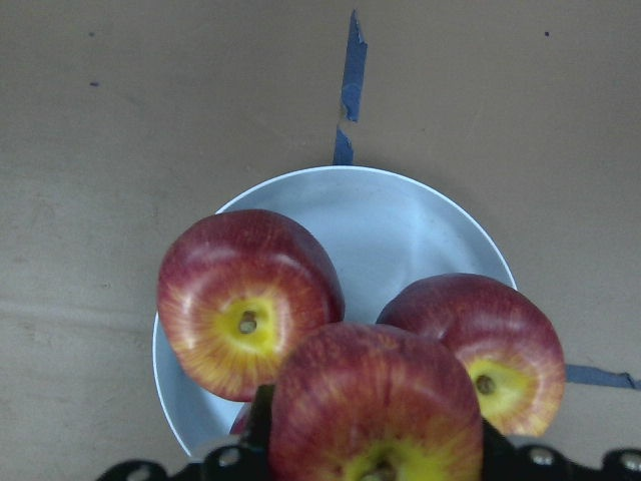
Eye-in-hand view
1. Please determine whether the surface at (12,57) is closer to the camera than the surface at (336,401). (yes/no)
No.
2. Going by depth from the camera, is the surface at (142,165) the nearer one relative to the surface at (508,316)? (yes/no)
No.
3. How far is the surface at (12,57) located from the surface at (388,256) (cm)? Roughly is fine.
Around 21 cm, point to point.
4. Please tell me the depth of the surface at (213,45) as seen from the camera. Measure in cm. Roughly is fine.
Looks like 23 cm.
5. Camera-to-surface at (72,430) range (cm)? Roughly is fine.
25 cm, roughly.
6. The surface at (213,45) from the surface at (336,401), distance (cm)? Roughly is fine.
Approximately 19 cm.
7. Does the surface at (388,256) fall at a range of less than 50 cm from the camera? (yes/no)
Yes.
